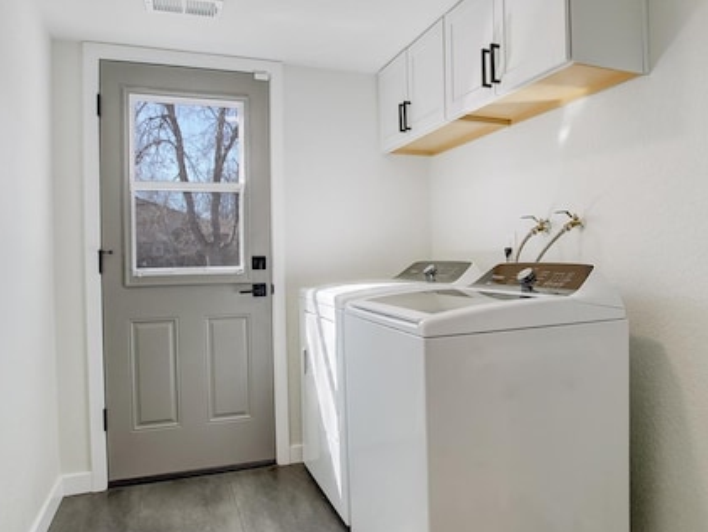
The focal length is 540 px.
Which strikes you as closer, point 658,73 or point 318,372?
point 658,73

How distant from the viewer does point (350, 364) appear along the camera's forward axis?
209 centimetres

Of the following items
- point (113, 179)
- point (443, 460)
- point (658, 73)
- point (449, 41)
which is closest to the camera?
point (443, 460)

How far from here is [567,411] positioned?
65.0 inches

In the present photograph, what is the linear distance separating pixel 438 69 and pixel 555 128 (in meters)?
0.65

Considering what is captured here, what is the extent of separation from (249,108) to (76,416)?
185 cm

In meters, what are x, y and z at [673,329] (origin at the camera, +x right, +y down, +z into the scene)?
(1.06, 0.21, 1.74)

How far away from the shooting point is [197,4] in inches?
94.4

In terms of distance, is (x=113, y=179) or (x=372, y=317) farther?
(x=113, y=179)

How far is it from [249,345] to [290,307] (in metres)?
0.31

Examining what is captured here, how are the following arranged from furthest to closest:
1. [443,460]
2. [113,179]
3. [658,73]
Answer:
[113,179] → [658,73] → [443,460]

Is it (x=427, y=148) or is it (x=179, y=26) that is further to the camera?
(x=427, y=148)

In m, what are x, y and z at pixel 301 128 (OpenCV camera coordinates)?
(-0.30, -0.80, 3.17)

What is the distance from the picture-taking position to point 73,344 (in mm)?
2832

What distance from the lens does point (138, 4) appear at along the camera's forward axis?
241 cm

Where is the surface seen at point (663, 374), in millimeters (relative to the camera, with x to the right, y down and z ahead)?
(1058, 371, 1791)

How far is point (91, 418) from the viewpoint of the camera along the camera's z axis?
2834 mm

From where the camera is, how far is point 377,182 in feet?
10.9

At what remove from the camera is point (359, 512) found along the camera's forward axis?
205 cm

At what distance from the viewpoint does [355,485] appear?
2.09 m

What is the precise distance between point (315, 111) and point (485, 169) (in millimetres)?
1079

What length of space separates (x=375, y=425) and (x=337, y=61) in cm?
212

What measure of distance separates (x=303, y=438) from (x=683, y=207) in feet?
7.28
